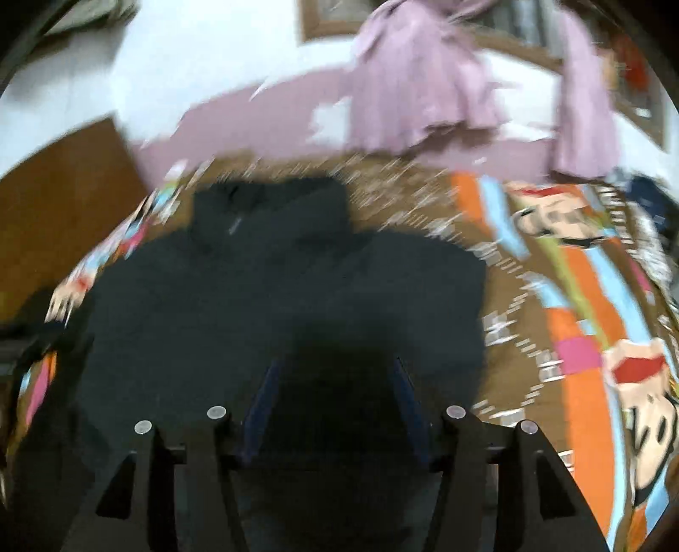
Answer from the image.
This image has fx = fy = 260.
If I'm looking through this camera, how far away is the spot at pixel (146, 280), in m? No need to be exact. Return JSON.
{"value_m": 0.25}

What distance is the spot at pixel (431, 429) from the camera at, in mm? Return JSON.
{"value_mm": 69}

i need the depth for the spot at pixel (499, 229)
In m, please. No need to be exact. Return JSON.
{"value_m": 0.46}

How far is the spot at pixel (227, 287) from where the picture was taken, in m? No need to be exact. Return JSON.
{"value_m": 0.24}

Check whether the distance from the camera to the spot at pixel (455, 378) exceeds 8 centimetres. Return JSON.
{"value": true}

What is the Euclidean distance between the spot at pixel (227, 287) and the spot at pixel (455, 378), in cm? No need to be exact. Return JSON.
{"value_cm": 22}

